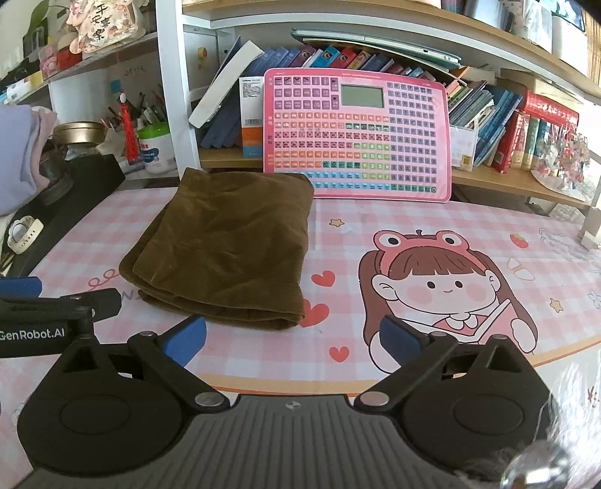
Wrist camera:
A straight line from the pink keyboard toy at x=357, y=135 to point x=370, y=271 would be 223 millimetres long.
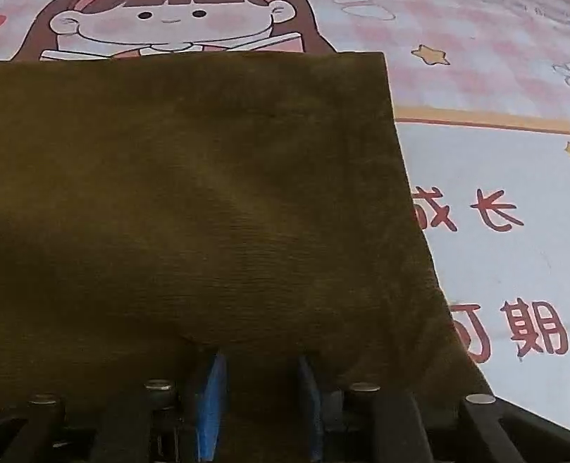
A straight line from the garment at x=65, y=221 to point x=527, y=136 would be 243 millimetres long.
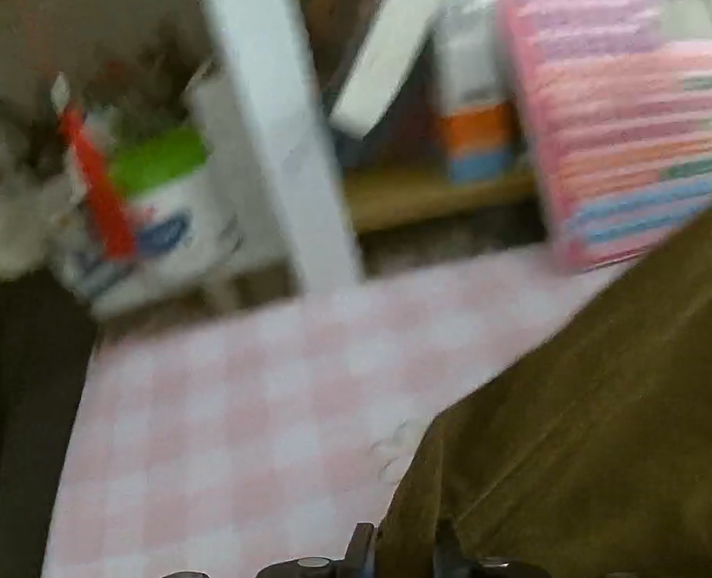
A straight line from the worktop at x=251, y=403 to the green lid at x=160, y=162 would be 202 millimetres long.
